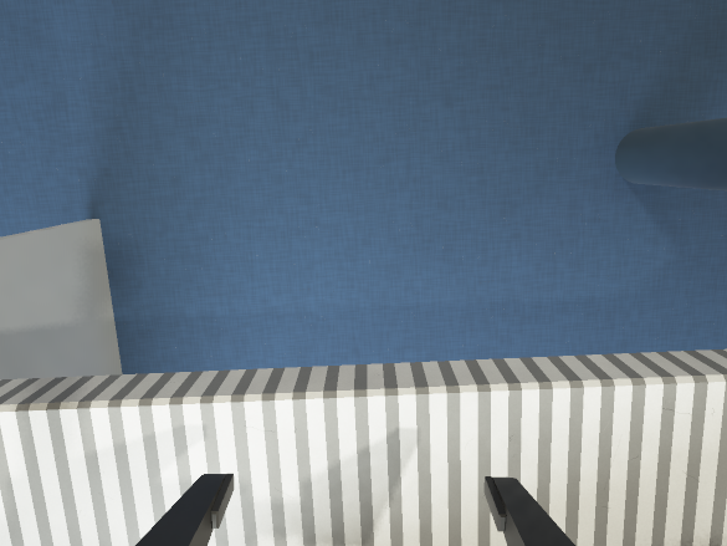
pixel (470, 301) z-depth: 37 inches.
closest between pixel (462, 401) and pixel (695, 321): Pixel (462, 401).
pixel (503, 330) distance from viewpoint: 37 inches.
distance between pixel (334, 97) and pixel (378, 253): 10 inches.
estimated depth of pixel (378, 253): 36 inches.
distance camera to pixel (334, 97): 34 inches.
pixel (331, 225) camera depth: 36 inches.
